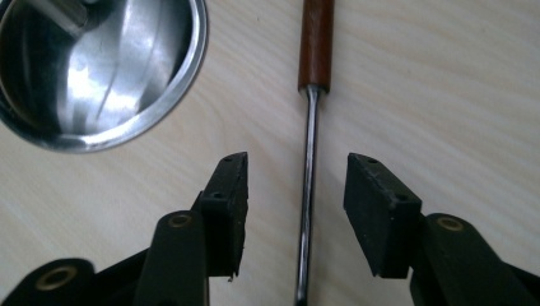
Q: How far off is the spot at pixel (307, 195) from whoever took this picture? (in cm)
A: 14.4
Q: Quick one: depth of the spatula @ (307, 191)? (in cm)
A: 14.4
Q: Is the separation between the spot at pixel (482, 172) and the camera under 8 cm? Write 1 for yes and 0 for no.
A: 0
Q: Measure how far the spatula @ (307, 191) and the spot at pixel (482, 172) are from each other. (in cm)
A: 9.3
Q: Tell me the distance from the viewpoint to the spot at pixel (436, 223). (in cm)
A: 6.7
